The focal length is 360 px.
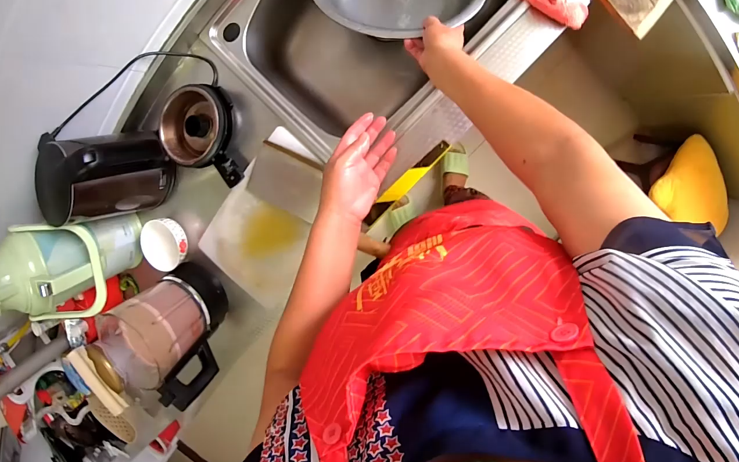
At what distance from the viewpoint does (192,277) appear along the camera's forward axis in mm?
661

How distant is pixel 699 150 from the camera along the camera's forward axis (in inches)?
27.74

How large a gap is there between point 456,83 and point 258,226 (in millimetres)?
410

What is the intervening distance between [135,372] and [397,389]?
787 millimetres

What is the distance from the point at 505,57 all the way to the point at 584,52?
113.8 cm

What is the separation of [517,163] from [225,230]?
519 mm

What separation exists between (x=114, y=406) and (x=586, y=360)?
0.921 meters

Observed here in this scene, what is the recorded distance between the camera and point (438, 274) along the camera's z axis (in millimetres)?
249

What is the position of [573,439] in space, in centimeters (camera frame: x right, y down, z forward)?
(9.8, 10.7, 13.4)

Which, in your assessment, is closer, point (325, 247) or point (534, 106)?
point (534, 106)

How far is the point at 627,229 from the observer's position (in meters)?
0.195

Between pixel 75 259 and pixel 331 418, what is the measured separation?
556 millimetres

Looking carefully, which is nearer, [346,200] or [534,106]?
[534,106]

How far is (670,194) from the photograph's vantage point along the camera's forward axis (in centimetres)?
75.2

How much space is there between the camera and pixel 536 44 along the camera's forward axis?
1.611ft

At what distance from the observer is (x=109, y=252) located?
571 millimetres

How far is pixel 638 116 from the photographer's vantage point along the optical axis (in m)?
1.110

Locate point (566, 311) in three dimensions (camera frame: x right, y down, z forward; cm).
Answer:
(12.1, 5.3, 19.4)

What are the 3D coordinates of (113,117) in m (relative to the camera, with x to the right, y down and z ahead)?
(-0.513, -0.208, 0.551)

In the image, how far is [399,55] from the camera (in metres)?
0.694
